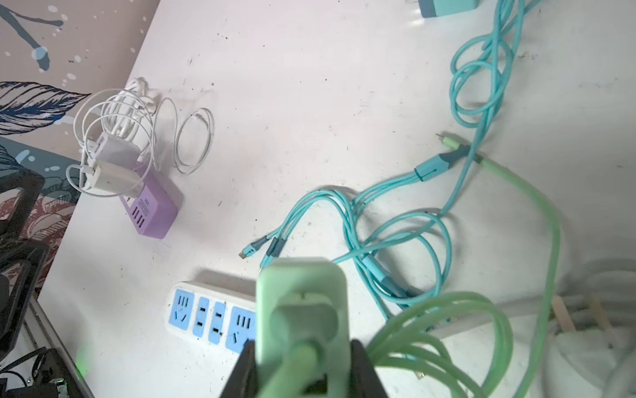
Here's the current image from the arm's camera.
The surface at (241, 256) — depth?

31.9 centimetres

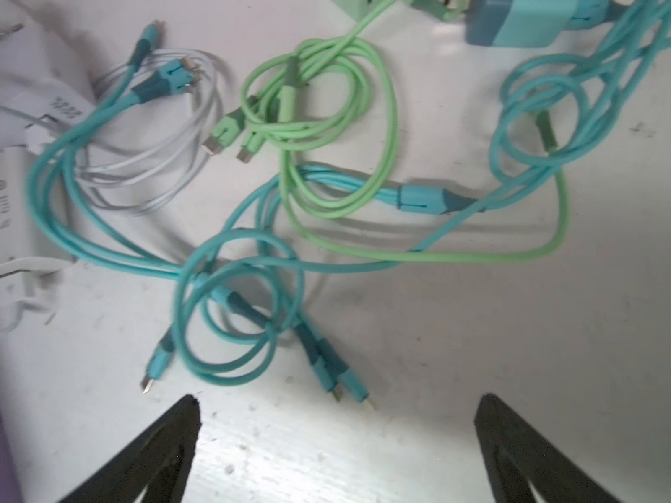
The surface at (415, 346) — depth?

14.0 centimetres

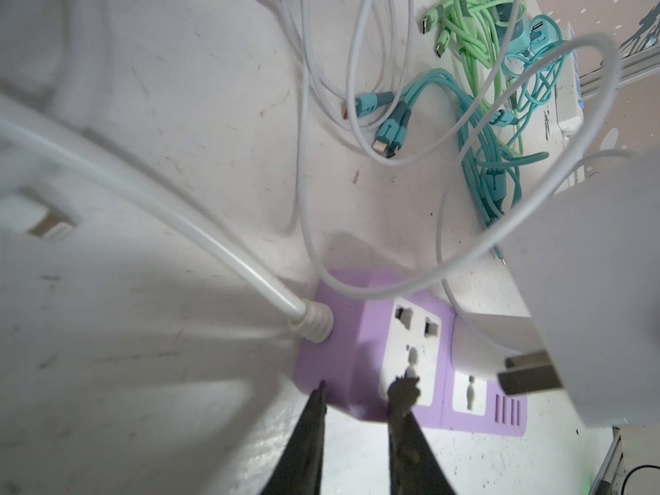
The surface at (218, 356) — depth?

9.5 centimetres

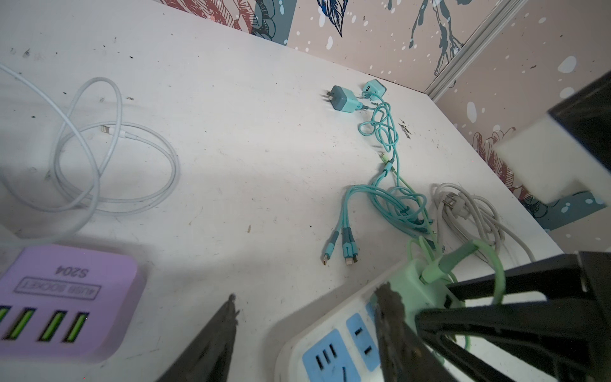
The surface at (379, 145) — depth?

40.6 centimetres

